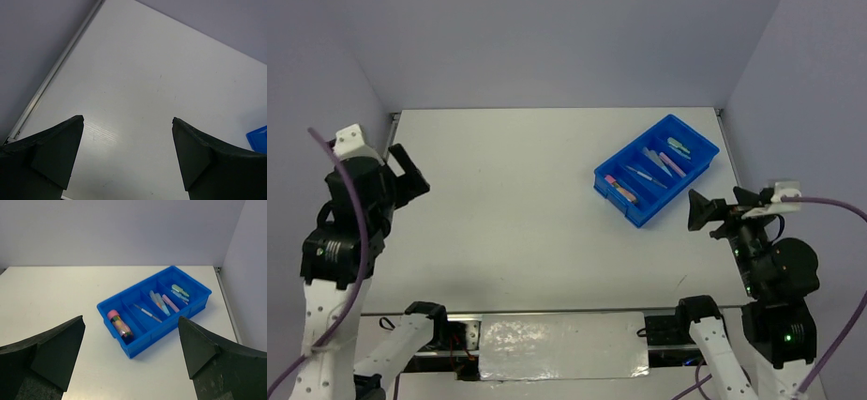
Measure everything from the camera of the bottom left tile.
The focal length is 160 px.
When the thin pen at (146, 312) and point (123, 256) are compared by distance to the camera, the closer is the thin pen at (146, 312).
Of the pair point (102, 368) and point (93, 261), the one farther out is point (93, 261).
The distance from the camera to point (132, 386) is 44.9 centimeters.
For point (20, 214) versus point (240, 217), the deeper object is point (20, 214).
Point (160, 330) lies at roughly 48.1 centimeters from the camera.
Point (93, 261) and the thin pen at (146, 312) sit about 42.8 centimeters from each other.
